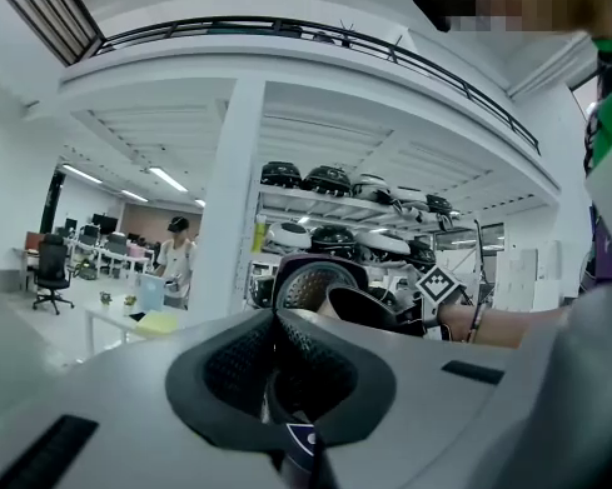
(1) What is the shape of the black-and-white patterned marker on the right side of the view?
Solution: The marker is square and is tilted so that it resembles a diamond.
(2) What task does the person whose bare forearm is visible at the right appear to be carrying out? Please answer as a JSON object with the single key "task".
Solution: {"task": "handling gripper equipment"}
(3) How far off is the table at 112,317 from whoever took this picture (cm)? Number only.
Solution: 97.6
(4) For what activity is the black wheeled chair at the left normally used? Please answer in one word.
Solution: Sitting
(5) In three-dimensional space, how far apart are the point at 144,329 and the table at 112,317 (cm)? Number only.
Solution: 33.6
